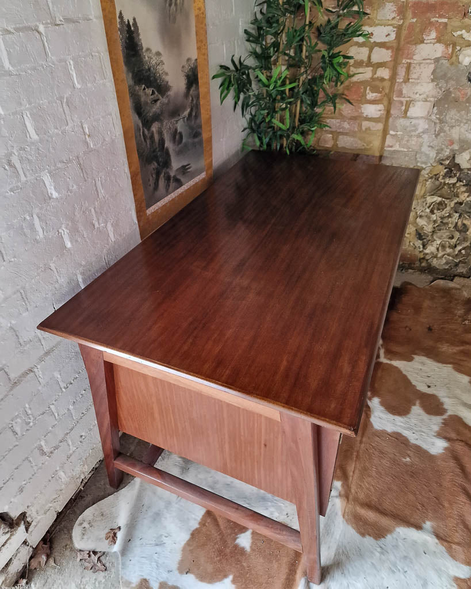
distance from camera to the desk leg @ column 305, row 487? 5ft
